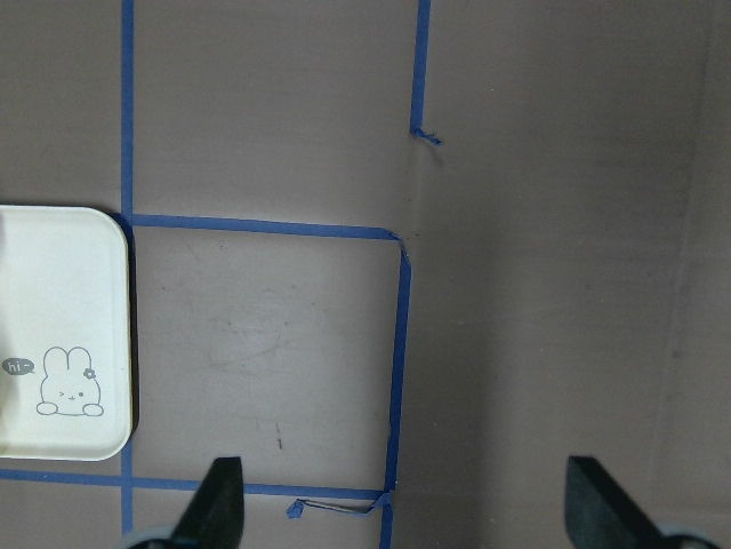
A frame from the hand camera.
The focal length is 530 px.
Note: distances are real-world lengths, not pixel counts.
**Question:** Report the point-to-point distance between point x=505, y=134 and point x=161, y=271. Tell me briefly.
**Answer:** Close to 31.4 cm.

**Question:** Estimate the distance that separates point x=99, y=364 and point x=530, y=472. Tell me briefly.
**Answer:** 39.9 cm

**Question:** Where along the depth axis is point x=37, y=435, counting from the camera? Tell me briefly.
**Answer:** That's 47.5 cm.

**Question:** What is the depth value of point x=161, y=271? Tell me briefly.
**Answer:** Approximately 45.5 cm.

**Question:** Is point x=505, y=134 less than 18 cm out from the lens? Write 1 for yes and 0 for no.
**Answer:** 0

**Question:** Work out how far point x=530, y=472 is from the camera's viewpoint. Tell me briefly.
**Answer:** Depth: 48.4 cm.

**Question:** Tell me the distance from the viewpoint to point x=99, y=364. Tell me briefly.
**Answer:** 46.5 cm from the camera.

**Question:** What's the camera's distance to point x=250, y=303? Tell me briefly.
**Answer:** It's 46.0 cm away.

